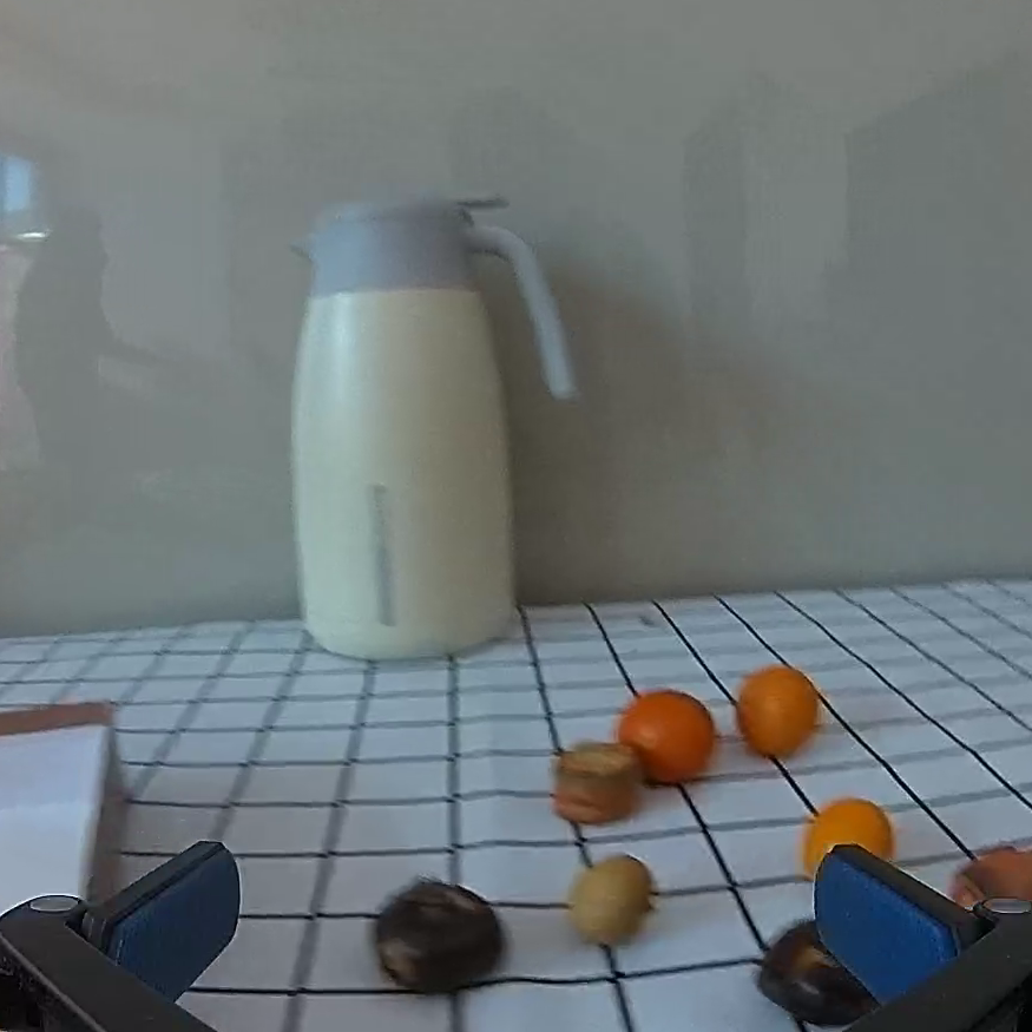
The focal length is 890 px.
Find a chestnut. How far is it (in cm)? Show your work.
Position in the image: (438, 935)
Opposite edges: (374, 923), (502, 957)
Apparent size = √((502 − 374)² + (957 − 923)²) = 132 px
Real size ≈ 3.8 cm
Depth = focal length × real size ÷ apparent size = 890 × 3.8 ÷ 132 = 25.6 cm
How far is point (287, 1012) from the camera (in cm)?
23.2
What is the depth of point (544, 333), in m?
0.496
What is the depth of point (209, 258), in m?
0.554
